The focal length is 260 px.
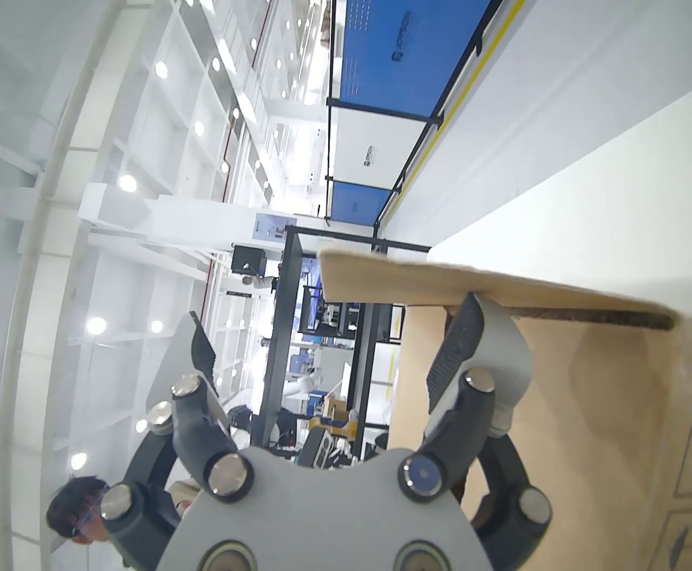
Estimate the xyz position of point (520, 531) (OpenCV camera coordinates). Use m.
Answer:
(0.040, 0.054, 0.055)

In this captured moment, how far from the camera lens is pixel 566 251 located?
0.301m

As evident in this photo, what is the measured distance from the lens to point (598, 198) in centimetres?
26.2

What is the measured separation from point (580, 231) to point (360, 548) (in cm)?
37.2

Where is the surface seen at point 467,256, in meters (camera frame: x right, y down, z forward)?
(0.265, -0.060, 0.545)

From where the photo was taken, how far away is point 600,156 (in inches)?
10.34

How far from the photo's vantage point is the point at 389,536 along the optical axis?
5.2 cm

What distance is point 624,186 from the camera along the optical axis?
23.1 cm

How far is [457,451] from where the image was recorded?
0.204ft

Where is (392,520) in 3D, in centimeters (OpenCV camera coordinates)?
(1.1, 4.9, 5.4)

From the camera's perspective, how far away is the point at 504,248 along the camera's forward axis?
426mm

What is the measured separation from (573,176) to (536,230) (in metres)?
0.080

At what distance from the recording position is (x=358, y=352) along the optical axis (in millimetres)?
1187

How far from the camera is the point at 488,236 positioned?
48.0 cm
